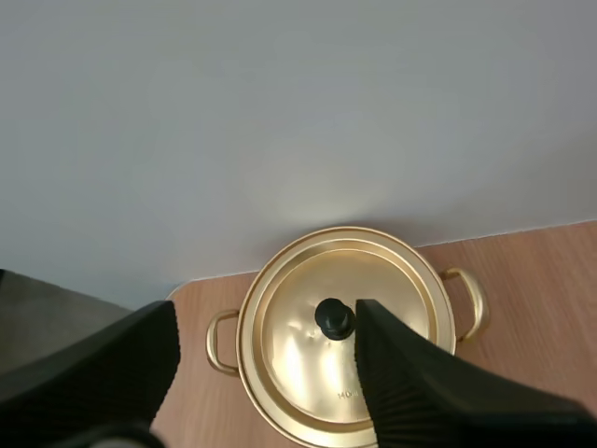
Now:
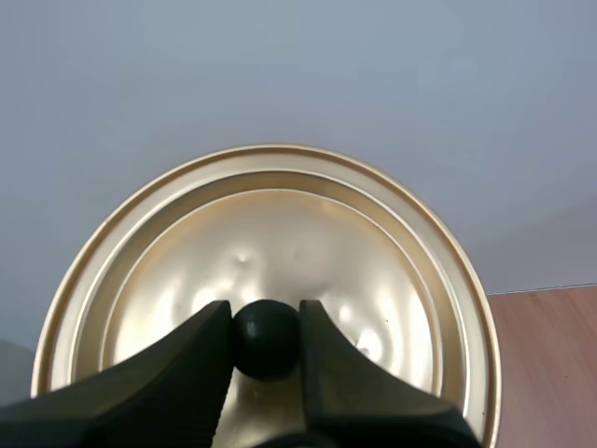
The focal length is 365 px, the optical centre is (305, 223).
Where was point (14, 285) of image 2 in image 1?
[61, 236]
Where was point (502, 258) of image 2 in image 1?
out of view
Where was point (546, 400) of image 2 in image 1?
out of view
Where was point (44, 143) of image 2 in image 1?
out of view
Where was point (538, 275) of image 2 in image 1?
out of view
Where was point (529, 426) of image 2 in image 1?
out of view
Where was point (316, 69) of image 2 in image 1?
out of view
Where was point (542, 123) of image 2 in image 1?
out of view
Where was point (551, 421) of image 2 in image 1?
out of view
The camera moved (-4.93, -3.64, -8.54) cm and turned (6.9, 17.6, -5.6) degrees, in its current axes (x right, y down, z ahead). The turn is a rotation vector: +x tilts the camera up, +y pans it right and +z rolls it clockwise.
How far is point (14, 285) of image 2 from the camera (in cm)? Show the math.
Same point in image 1: (61, 236)
Lens distortion: small
Corrected for the turn = (61, 236) rotated by (-6.9, -17.6, 5.6) degrees = (-158, 253)
Disparity in x = -158 - 14 = -172 px
Pixels from centre = -158 - 305 = -463 px
Depth = (focal length * move right - pixels from centre * move ahead) / disparity = (365 * (-4.93) - (-463) * (-8.54)) / (-172) = (-1799.45 - 3954.02) / (-172) = -5753.47 / (-172) = 33.5 cm
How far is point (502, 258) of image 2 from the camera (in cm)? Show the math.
Same point in image 1: out of view, so can't triangulate
Depth: about 38.3 cm
